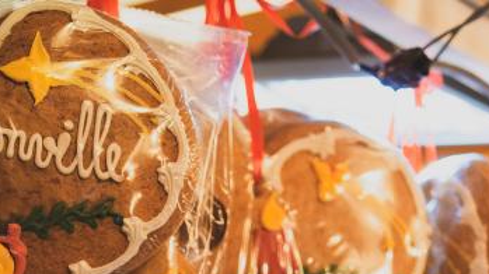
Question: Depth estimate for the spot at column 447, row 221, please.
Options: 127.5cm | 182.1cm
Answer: 127.5cm

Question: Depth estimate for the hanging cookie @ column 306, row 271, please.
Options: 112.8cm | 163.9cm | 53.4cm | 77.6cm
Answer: 112.8cm

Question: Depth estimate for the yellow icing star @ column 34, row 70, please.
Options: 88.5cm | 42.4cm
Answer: 88.5cm

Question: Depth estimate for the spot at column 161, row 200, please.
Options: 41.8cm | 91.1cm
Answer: 91.1cm

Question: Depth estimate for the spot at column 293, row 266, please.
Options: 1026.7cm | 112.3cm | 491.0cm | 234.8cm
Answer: 112.3cm

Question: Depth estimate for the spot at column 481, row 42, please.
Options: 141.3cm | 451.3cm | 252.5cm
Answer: 141.3cm

